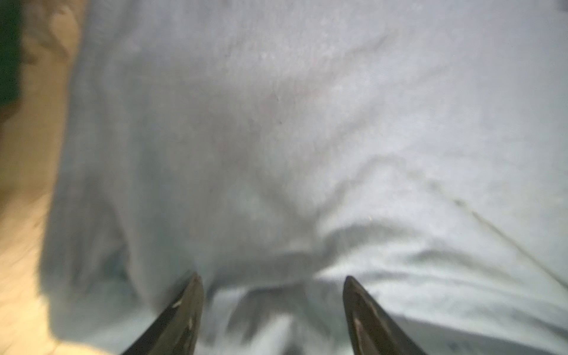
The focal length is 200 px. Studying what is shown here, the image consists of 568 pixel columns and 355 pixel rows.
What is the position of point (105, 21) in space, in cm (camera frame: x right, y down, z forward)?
(-7.0, -5.8, 8.2)

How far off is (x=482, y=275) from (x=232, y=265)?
0.559 ft

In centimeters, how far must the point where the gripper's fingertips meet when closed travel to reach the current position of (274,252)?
2.1

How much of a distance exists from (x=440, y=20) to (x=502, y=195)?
0.110 meters

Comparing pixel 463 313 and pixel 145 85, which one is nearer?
pixel 145 85

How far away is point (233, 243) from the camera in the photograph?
108 mm

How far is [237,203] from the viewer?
0.344ft

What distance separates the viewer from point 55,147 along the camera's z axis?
8.7cm

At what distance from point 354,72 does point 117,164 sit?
0.121 m

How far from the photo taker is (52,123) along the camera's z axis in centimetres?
8.5

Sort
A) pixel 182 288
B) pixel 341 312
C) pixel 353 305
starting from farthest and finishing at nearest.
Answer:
1. pixel 341 312
2. pixel 182 288
3. pixel 353 305

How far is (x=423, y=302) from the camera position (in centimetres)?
13.3

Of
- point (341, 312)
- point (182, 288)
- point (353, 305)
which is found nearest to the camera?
point (353, 305)

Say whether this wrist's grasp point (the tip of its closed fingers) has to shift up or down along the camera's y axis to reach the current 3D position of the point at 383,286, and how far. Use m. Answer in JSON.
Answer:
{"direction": "down", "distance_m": 0.018}

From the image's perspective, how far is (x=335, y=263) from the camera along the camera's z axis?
0.395 ft

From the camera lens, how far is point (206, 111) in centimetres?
9.4

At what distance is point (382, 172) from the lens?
0.111m

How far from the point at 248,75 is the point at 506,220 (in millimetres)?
186

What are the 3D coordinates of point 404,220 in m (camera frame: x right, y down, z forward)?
(0.079, 0.027, 0.119)

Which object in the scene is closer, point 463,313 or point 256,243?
point 256,243

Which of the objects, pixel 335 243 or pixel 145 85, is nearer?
pixel 145 85

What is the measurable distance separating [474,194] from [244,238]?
5.65 inches

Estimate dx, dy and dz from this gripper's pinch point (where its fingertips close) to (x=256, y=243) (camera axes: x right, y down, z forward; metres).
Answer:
(-0.009, -0.014, 0.016)

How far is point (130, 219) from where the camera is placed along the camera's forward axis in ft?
0.317

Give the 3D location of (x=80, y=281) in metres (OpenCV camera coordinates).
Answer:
(-0.092, 0.050, 0.096)

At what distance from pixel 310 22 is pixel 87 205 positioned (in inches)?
5.18

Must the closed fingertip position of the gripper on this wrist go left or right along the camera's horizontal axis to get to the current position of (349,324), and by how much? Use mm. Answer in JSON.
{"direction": "right", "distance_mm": 35}
